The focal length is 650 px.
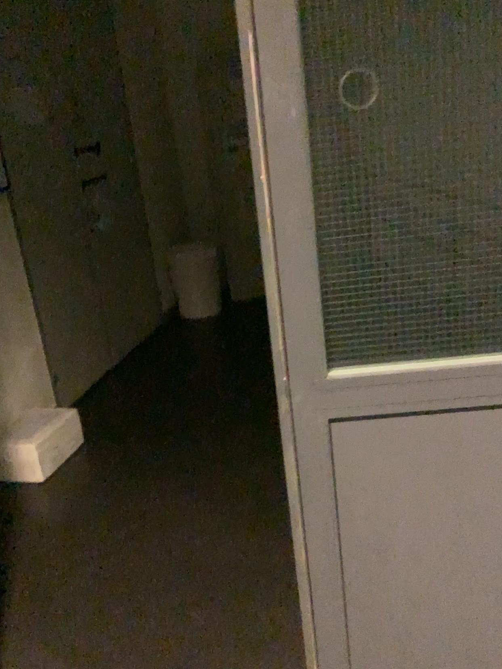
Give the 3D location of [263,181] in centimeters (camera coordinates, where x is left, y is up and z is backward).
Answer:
(-2, 25, -105)

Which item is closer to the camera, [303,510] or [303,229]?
[303,229]

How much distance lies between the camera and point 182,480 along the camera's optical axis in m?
2.86

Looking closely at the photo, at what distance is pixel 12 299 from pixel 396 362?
2530 mm

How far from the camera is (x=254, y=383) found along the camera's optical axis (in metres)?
3.78

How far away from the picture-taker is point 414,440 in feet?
3.95

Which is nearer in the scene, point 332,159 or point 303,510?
point 332,159

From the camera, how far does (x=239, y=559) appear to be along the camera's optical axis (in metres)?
2.32

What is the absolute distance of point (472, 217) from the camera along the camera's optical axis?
109cm

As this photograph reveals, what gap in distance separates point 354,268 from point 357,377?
0.64ft

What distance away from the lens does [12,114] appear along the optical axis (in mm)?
3295

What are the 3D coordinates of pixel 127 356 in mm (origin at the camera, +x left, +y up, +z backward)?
(856, -152, -4486)

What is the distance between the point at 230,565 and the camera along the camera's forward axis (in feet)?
7.53

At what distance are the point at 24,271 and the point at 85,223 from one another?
2.51ft

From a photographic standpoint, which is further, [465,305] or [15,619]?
[15,619]

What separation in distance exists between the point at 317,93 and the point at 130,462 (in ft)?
7.72

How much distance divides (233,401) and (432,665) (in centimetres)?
227

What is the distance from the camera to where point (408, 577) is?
1.30 metres

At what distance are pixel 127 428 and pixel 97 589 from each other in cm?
122

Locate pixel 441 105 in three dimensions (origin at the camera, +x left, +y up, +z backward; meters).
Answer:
(-0.30, 0.36, -1.03)

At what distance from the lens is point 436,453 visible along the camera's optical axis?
121cm

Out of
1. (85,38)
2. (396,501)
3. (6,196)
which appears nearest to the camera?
(396,501)

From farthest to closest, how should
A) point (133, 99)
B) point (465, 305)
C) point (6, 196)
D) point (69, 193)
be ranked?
point (133, 99), point (69, 193), point (6, 196), point (465, 305)
